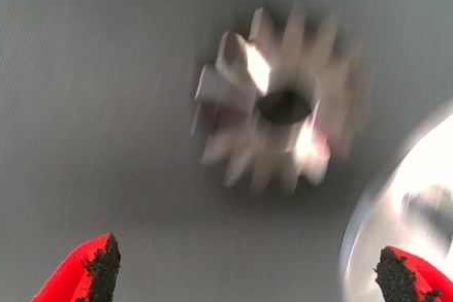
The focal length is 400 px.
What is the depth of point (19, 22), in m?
0.099
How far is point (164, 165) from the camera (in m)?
0.121
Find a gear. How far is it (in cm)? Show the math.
Location: (282, 101)
Edge pixels: (197, 105), (364, 95)
Apparent size = sqrt((364 - 197)^2 + (105 - 95)^2) = 167 px
Real size ≈ 4.9 cm
Depth = focal length * real size / apparent size = 400 * 4.9 / 167 = 11.7 cm
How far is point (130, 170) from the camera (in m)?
0.121
